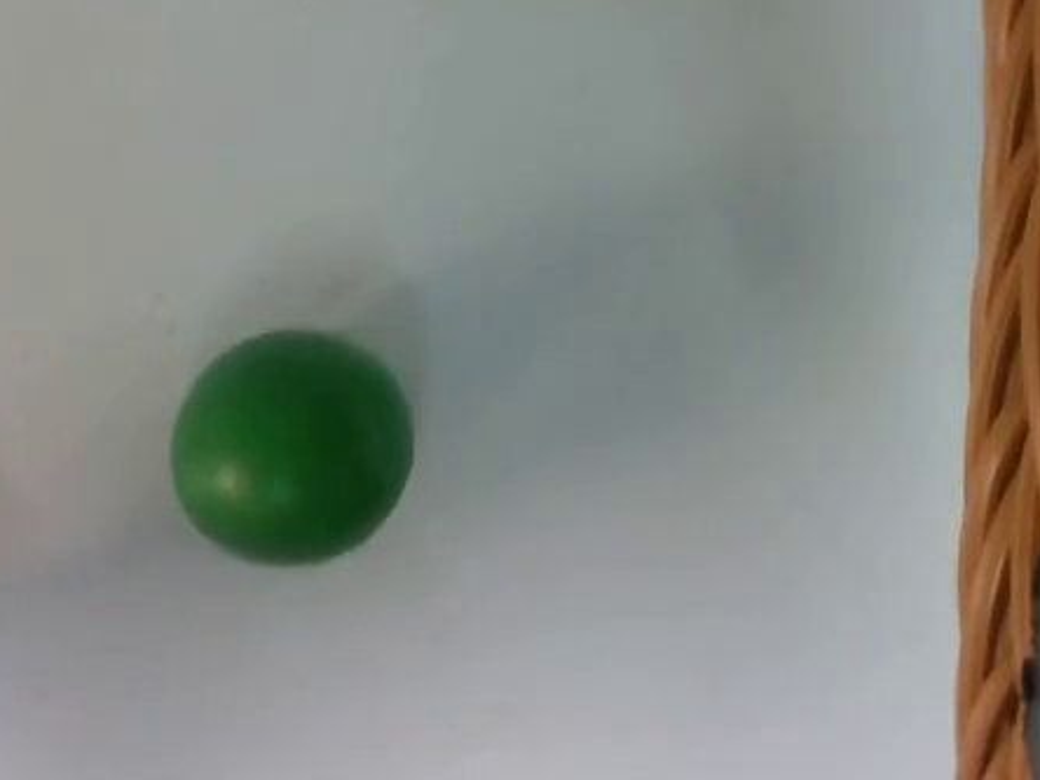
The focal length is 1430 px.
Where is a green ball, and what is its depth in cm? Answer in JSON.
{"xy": [296, 446], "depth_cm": 25.1}
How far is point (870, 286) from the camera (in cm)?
34.7
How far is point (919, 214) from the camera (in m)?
0.35
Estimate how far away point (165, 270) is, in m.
0.28
